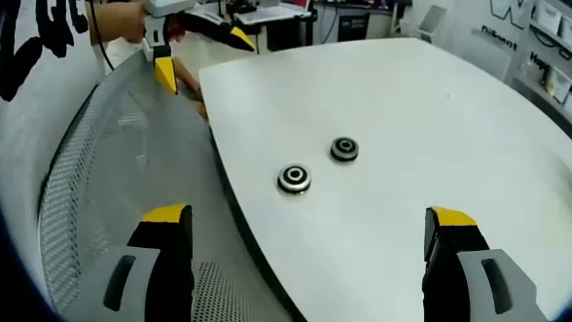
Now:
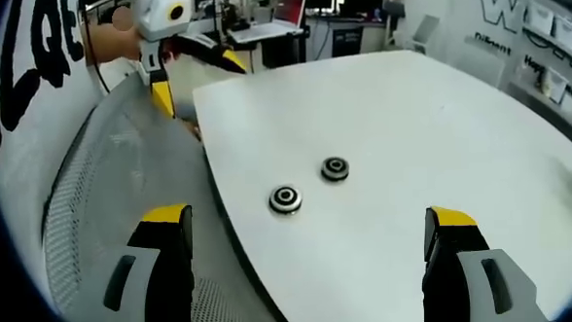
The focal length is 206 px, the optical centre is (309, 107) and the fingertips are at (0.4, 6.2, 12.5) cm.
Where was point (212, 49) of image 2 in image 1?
[220, 25]
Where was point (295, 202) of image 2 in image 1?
[304, 182]
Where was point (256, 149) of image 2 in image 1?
[264, 128]
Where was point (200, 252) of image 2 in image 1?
[203, 234]
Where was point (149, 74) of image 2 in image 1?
[152, 49]
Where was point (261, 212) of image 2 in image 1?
[269, 191]
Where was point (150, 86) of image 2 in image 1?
[153, 61]
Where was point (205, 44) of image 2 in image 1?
[213, 20]
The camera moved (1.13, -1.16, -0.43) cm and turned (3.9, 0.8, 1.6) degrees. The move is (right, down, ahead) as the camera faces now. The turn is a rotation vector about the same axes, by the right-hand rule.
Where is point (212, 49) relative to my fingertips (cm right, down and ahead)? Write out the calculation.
Match in image 1: (220, 25)
Lens distortion: too large to triangulate
Estimated depth ≈ 26.6 cm
Right of the camera ≈ -14.0 cm
Down from the camera ≈ -8.4 cm
Offset = (right, down, depth) - fingertips = (-14.0, -8.4, 26.6) - (0.4, 6.2, 12.5) = (-14.4, -14.6, 14.1) cm
Would closing now pinch that exact spot? no
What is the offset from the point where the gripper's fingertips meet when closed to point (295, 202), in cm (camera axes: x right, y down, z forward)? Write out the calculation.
Match in image 1: (304, 182)
Lens distortion: small
Corrected for the turn = (304, 182) rotated by (-3.9, -0.8, -1.6) degrees = (303, 198)
Disparity in x = 303 - 295 = 8 px, too small to triangulate
Estimated depth ≈ 24.4 cm
Right of the camera ≈ -1.8 cm
Down from the camera ≈ 12.3 cm
Offset = (right, down, depth) - fingertips = (-1.8, 12.3, 24.4) - (0.4, 6.2, 12.5) = (-2.2, 6.1, 11.9) cm
Would closing now pinch that exact spot? no
